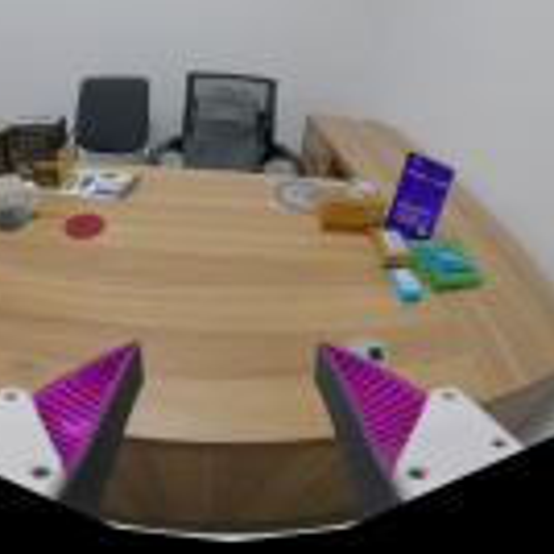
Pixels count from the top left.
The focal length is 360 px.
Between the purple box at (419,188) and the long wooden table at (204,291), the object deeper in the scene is the purple box.
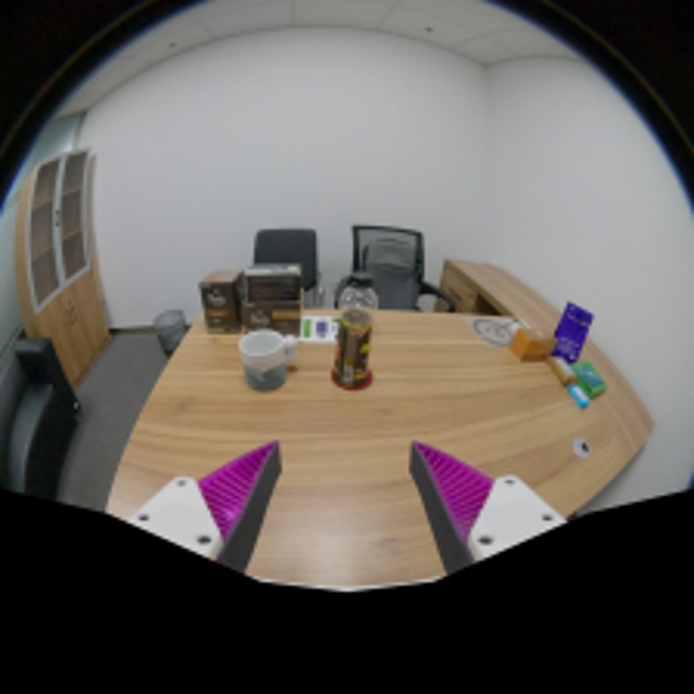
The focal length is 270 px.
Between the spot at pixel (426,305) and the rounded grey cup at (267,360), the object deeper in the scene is the spot at pixel (426,305).
